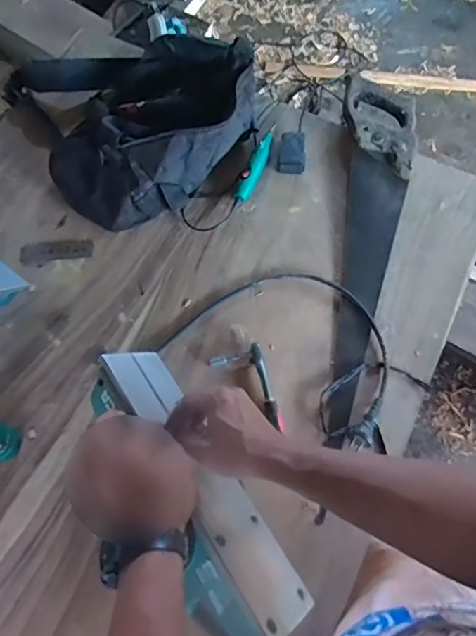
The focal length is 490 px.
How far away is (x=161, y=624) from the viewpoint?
0.375m

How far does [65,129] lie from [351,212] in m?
0.508

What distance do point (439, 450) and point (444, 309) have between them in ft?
2.665

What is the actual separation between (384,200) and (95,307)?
48.3 centimetres

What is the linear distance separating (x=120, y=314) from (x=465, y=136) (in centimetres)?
157.5

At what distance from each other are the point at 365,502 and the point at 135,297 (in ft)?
1.483

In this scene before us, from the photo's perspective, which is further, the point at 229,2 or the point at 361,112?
the point at 229,2

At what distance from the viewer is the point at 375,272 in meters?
0.755

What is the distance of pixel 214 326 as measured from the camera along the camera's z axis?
738 mm

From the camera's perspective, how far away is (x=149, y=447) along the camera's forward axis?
1.722ft

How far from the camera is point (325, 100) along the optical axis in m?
1.841

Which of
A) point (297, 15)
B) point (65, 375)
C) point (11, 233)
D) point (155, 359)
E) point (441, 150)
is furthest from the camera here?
point (297, 15)

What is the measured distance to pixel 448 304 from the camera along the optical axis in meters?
0.743

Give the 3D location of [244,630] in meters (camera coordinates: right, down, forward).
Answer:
(0.006, 0.299, 0.473)

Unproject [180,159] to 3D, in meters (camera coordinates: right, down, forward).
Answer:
(-0.085, -0.234, 0.731)

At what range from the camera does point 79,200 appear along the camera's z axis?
773 millimetres

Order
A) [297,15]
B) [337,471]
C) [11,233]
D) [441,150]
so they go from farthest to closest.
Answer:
1. [297,15]
2. [441,150]
3. [11,233]
4. [337,471]

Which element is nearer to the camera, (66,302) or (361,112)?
(66,302)

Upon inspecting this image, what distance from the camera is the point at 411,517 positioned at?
0.422 meters

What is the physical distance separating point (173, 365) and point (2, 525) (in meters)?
0.300

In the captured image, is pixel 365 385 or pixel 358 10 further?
pixel 358 10

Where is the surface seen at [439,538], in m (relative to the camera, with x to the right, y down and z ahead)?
(0.168, 0.183, 0.411)

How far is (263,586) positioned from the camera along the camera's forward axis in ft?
1.629
